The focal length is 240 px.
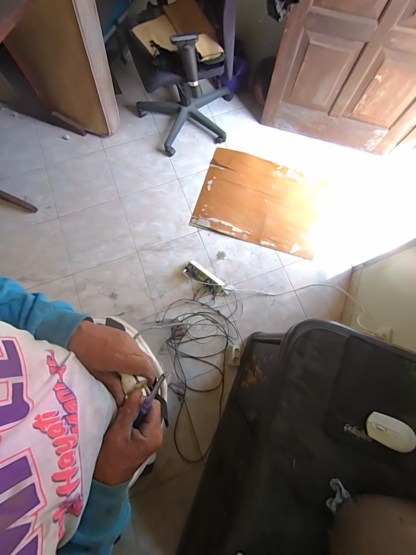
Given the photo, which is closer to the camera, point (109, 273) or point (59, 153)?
point (109, 273)

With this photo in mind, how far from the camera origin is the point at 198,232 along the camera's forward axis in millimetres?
1540

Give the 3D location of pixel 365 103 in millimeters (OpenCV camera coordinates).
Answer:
(919, -1014, 1420)

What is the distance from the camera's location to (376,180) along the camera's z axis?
1.772 m

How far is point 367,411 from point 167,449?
1.180 m

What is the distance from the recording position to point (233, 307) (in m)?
1.436

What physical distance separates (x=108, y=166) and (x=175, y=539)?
2121mm

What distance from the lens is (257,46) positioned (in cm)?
150.8

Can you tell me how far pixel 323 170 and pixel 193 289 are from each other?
54.01 inches

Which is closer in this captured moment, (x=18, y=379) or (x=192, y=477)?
(x=18, y=379)

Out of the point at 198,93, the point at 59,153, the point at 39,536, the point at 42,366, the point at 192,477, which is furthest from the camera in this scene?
the point at 59,153

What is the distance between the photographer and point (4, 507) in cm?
17.9

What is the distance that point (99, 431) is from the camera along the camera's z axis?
0.986ft

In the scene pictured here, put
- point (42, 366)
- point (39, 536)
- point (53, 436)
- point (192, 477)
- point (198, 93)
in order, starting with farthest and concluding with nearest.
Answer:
point (198, 93), point (192, 477), point (42, 366), point (53, 436), point (39, 536)

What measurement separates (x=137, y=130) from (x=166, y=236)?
85.7 centimetres

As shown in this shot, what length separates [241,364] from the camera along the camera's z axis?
4.258ft

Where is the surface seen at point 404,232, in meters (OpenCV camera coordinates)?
(1.516, -0.347, 1.877)

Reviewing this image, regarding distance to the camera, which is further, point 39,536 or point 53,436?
point 53,436

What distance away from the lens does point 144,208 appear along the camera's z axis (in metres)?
1.586

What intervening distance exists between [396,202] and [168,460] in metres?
2.285

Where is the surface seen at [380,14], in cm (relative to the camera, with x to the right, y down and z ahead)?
(77.9, -118.5, 109.5)

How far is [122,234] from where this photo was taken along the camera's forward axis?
5.049ft

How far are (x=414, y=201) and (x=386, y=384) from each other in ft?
5.805
